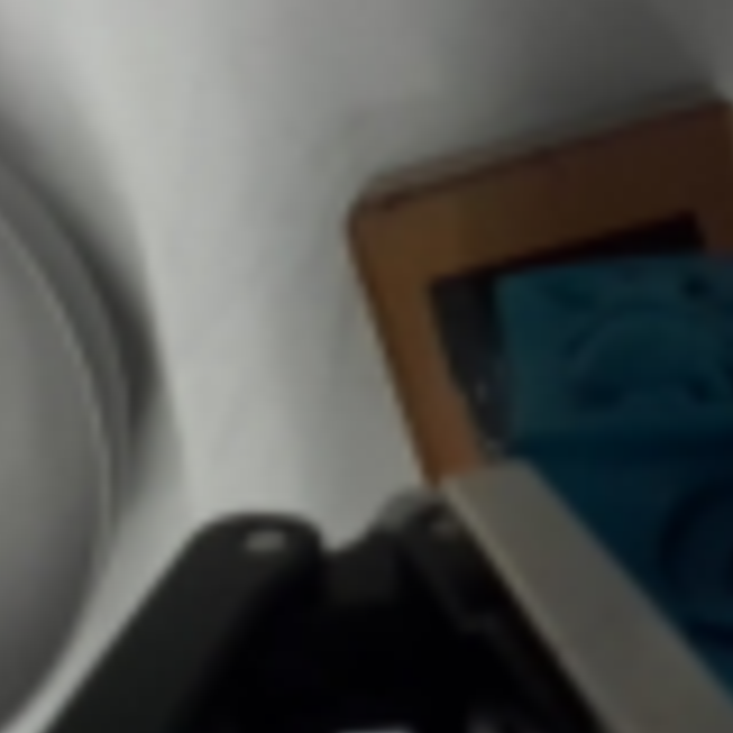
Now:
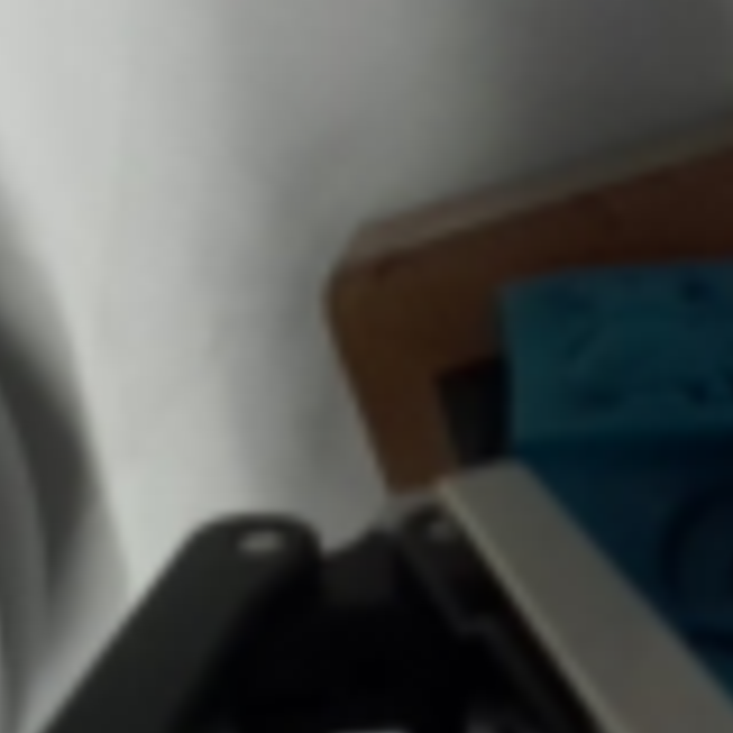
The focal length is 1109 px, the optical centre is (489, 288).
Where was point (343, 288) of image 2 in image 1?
[360, 217]
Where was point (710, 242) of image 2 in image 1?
[631, 189]
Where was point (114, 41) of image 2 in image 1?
[188, 28]
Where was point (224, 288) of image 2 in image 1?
[266, 222]
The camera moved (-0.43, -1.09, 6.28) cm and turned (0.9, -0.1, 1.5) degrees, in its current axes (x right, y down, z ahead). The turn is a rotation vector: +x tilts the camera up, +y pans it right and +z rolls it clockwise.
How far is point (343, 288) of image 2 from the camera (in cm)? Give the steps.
Same point in image 1: (360, 217)
Lens distortion: small
Without the rotation = (360, 217) rotated by (-0.9, 0.1, -1.5) degrees = (360, 238)
Shift in y = 238 - 288 = -50 px
Pixels from centre = 238 - 288 = -50 px
Depth = (focal length * move down - pixels from centre * move ahead) / shift = (1109 * (-1.09) - (-50) * 6.28) / (-50) = (-1208.81 - (-314)) / (-50) = -894.81 / (-50) = 17.9 cm
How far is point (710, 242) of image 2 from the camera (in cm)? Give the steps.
Same point in image 1: (631, 189)
Lens distortion: small
Without the rotation = (631, 189) rotated by (-0.9, 0.1, -1.5) degrees = (630, 203)
Shift in x = 630 - 710 = -80 px
Pixels from centre = 630 - 489 = 141 px
Depth = (focal length * move right - pixels from centre * move ahead) / shift = (1109 * (-0.43) - 141 * 6.28) / (-80) = (-476.87 - 885.48) / (-80) = -1362.35 / (-80) = 17.0 cm
